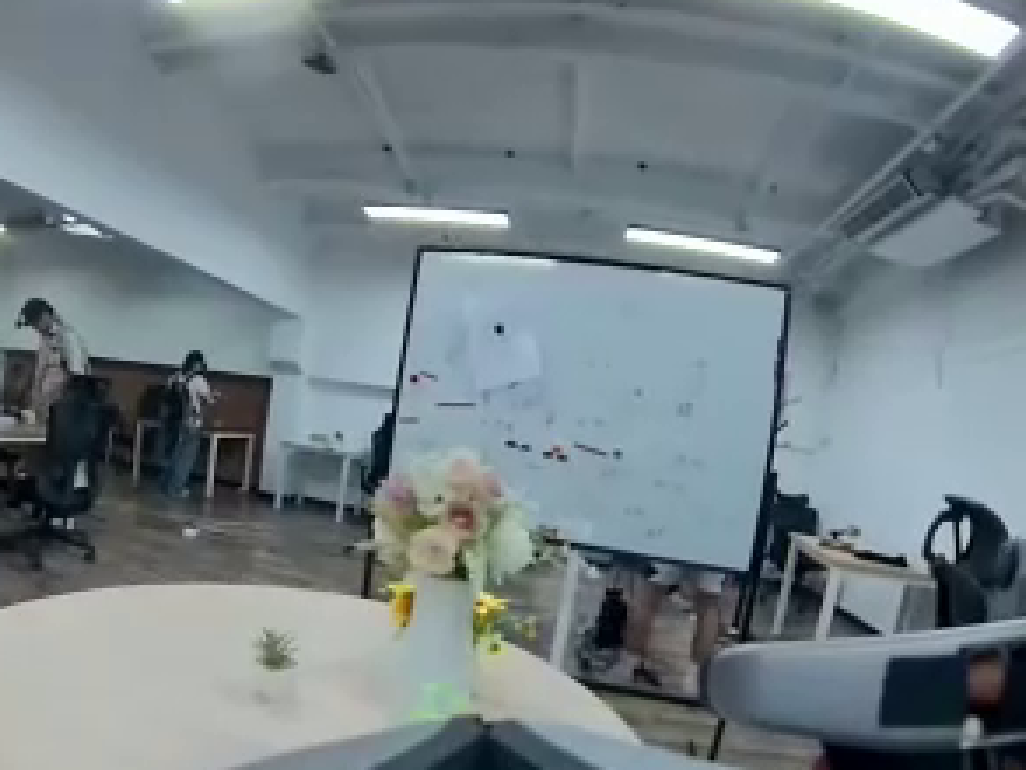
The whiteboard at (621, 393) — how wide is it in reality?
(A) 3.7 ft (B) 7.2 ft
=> A
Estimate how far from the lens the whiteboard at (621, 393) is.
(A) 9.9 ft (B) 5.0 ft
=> B
